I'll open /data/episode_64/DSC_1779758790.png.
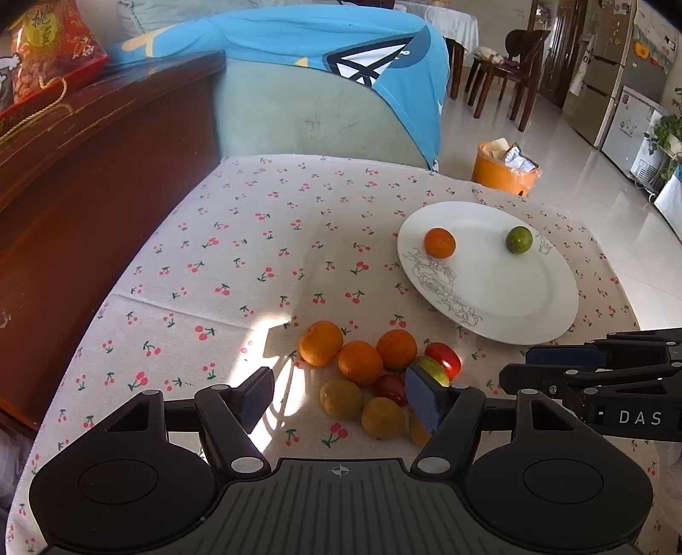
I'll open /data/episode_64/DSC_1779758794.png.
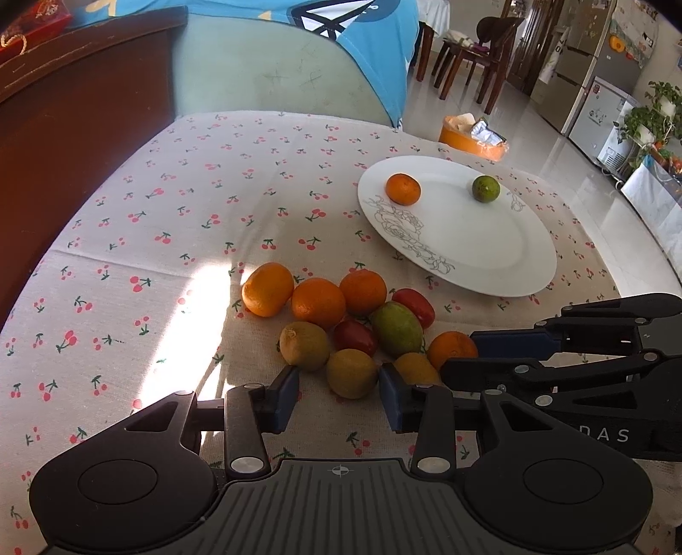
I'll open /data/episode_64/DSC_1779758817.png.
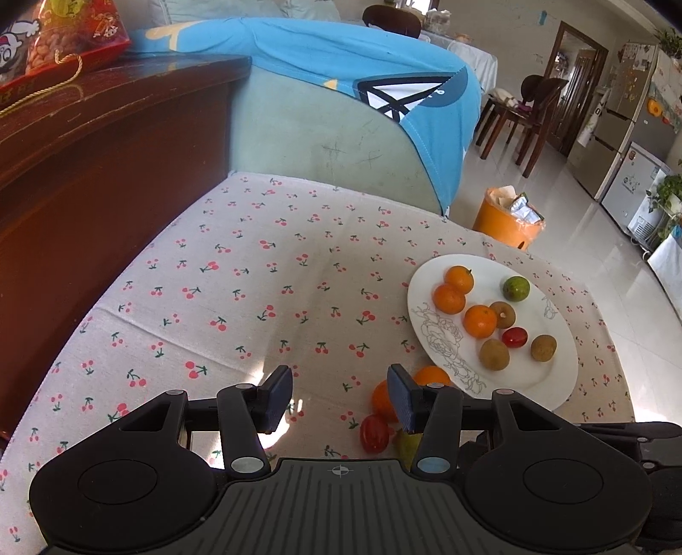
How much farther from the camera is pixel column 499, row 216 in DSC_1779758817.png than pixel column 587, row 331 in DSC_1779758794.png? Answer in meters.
0.615

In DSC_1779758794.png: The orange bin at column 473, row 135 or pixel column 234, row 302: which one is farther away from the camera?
orange bin at column 473, row 135

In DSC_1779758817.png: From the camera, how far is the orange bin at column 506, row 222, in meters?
0.743

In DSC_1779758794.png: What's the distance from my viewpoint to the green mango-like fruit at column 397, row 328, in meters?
0.176

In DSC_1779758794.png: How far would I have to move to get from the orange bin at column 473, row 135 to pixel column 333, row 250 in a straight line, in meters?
0.718

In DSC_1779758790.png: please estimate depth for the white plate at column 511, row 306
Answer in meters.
0.270

